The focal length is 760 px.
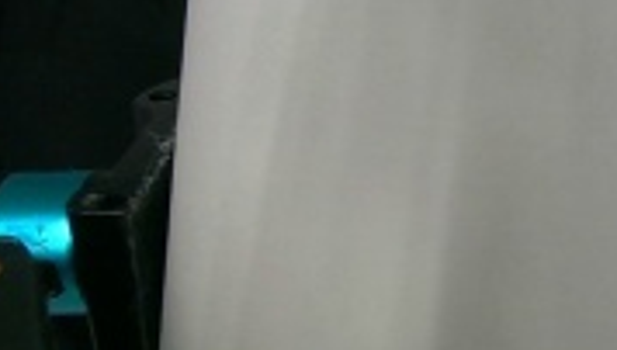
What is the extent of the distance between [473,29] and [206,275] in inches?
1.32

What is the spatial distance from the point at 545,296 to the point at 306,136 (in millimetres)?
25

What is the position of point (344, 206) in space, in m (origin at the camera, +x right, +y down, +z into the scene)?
(0.003, 0.003, 0.066)

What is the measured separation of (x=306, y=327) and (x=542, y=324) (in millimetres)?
20

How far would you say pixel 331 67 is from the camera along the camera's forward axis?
0.07 metres

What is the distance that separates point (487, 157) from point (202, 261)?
2.8 centimetres

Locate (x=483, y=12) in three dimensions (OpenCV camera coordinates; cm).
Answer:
(1.6, -1.5, 6.9)

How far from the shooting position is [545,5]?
69mm

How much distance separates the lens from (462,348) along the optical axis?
0.202ft

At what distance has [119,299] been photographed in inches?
3.25

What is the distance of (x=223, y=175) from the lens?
2.81 inches

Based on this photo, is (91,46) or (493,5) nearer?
(493,5)

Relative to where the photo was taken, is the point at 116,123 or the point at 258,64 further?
the point at 116,123

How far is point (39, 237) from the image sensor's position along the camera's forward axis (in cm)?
8.4

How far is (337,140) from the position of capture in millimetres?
67

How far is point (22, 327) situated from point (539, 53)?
0.169 feet

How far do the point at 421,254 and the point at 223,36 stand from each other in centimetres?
3.0

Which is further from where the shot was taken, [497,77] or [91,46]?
[91,46]

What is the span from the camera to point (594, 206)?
0.210 feet

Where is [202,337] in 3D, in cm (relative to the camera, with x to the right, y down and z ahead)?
(-0.9, 1.5, 7.0)

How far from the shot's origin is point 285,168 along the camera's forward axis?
0.07m
